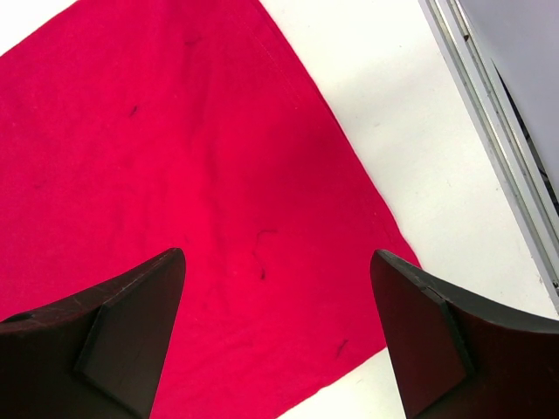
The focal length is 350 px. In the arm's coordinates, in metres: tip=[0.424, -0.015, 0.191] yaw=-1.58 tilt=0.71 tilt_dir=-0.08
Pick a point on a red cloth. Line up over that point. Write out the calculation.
Red cloth: pixel (166, 124)
Where the gripper would land: (262, 198)
Offset right in the image: about -0.086 m
Offset up in the image: about 0.068 m
Image right, in the arm's axes = (cos(yaw), sin(yaw)) = (cos(-1.58), sin(-1.58)) = (-0.009, -1.000)
Image up, in the arm's axes = (-sin(yaw), cos(yaw)) = (1.000, -0.009)
Move = offset right * image right + offset up * image up = -0.086 * (-0.009, -1.000) + 0.068 * (1.000, -0.009) = (0.069, 0.085) m
Goal = tip + move = (0.424, -0.015) + (0.069, 0.085) = (0.493, 0.070) m
Distance to move = sqrt(0.069^2 + 0.085^2) = 0.109 m
Lined up before moving (within 0.02 m)? 0.109 >= 0.02, so no
